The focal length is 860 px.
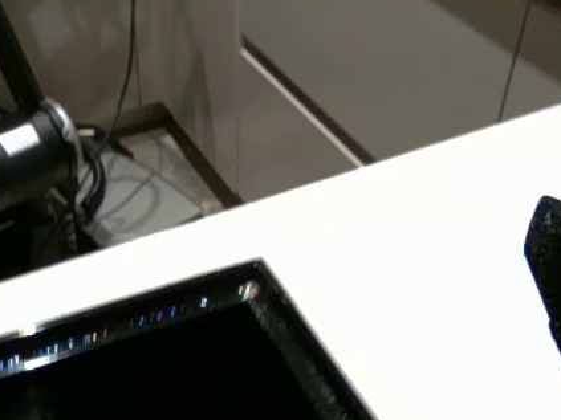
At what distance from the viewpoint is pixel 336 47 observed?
1.192 metres

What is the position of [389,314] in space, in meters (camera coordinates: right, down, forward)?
(0.053, 0.053, 0.444)

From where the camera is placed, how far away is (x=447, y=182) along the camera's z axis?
1.725 feet

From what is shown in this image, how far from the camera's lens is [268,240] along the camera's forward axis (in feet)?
1.579

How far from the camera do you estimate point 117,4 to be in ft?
5.566

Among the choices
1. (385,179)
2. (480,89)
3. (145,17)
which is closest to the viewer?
(385,179)

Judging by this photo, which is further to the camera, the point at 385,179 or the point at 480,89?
the point at 480,89

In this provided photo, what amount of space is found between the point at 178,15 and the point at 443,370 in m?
1.321

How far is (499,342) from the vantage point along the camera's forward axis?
0.434 metres

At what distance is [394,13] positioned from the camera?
1.052 metres

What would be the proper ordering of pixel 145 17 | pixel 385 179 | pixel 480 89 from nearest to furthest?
1. pixel 385 179
2. pixel 480 89
3. pixel 145 17

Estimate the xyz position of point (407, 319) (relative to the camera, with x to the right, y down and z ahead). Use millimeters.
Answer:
(61, 55, 443)

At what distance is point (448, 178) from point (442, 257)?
0.069 metres

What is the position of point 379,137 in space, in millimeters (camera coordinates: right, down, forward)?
(122, -92, 1156)

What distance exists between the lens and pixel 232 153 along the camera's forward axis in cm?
160.6

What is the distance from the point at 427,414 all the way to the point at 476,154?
0.200 meters

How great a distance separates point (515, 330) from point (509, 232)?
0.072 m

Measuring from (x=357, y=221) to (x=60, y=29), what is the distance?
132.0cm

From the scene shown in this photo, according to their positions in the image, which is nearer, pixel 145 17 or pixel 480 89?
pixel 480 89

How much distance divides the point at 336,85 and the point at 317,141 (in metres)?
0.115

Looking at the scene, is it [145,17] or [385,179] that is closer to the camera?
[385,179]

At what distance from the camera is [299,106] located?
133.2cm

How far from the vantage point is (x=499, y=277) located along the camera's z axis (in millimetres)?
467
